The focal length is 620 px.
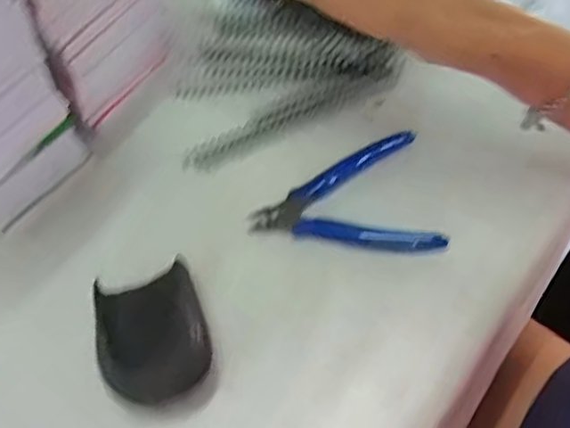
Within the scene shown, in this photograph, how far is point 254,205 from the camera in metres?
0.41

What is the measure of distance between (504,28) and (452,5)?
2.7 centimetres

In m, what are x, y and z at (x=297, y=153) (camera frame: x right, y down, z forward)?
(0.008, -0.041, 0.425)

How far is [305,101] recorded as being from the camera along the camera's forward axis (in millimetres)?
440

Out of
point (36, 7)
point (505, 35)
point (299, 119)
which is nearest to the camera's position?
point (505, 35)

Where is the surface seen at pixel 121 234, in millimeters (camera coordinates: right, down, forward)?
(-107, 14, 415)

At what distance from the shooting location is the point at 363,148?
421 mm

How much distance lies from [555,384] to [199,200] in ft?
1.10

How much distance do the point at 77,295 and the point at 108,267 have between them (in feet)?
0.08

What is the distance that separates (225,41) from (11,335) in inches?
10.38

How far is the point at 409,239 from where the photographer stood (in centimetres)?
37.9

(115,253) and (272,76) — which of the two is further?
(272,76)

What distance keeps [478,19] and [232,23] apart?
9.95 inches

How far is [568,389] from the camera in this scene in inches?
20.12

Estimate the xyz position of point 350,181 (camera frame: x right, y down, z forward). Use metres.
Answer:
(0.043, -0.021, 0.411)

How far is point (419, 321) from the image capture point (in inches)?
14.45

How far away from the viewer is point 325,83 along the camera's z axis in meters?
0.46

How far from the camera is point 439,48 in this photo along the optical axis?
0.31m

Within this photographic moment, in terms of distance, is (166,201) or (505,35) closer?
(505,35)

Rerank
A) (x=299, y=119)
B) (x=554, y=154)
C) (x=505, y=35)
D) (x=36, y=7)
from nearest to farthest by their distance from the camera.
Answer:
(x=505, y=35)
(x=36, y=7)
(x=554, y=154)
(x=299, y=119)

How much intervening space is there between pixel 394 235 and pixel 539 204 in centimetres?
9.6

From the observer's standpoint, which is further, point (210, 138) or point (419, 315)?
point (210, 138)

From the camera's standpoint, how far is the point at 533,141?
405mm
